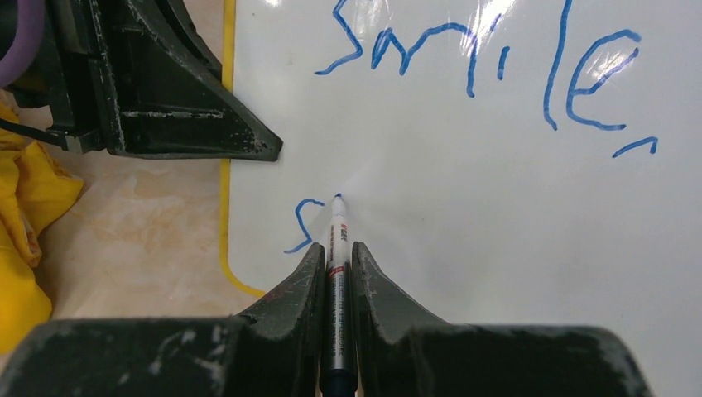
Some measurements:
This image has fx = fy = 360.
> Point (x=42, y=126) or point (x=573, y=216), farther from camera?
Point (x=42, y=126).
> I need the actual distance from point (x=523, y=108) to point (x=573, y=216), not the on-screen one. (in centimetres) A rough figure will do.
Roughly 7 cm.
> Is point (x=535, y=273) nearer than 10 cm to the camera or not? Answer yes or no.
No.
> Between point (x=317, y=128) and point (x=489, y=74), which is nearer the lens?
Point (x=489, y=74).
> How far into the scene is point (x=523, y=108), counting from the camera (centimetres)? A rough figure will do.
Roughly 17 cm.
> Range to point (x=122, y=148) (centimetres)? A rough figure will do.
Roughly 18 cm.
> Report the point-to-point distance between point (x=535, y=273) and point (x=317, y=128). (in centimetres) A rough figure will do.
Roughly 15 cm.
